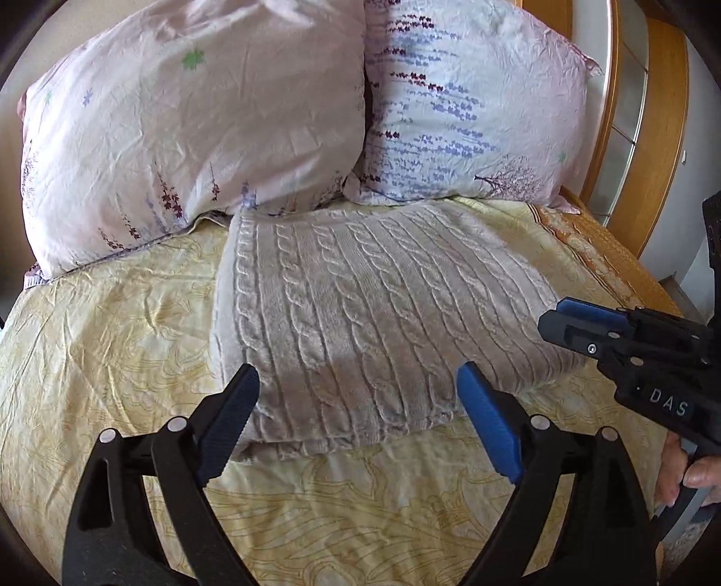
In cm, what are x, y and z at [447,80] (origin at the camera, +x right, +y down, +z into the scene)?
(11.2, -27.0, 26.0)

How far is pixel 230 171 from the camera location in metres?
0.248

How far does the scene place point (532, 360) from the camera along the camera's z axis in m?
0.143

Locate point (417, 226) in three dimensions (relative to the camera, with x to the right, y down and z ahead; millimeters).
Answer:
(49, -56, 225)

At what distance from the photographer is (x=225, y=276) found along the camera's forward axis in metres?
0.167

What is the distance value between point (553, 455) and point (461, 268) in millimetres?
149

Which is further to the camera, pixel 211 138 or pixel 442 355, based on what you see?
pixel 211 138

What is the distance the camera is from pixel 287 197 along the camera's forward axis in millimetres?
302

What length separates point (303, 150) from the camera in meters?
0.271

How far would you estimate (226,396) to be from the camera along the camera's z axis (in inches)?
3.29

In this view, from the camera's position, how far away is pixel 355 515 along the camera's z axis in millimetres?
112

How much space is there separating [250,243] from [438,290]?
13.5 cm

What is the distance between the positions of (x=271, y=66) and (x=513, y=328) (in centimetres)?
31.2

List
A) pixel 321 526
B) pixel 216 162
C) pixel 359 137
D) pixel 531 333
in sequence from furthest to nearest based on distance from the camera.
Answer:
pixel 359 137
pixel 216 162
pixel 531 333
pixel 321 526

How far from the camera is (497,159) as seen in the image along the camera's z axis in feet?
1.075

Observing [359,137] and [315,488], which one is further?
[359,137]

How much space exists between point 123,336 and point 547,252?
501 millimetres
